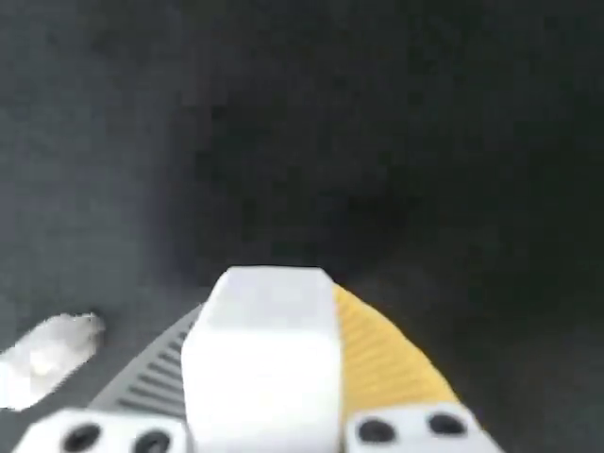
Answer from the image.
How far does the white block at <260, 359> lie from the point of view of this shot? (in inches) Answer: The white block at <260, 359> sits 2.7 inches from the camera.
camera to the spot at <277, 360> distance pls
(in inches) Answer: The distance from the camera to the spot at <277, 360> is 2.7 inches.
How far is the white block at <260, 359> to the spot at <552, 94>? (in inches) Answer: The distance from the white block at <260, 359> to the spot at <552, 94> is 3.6 inches.
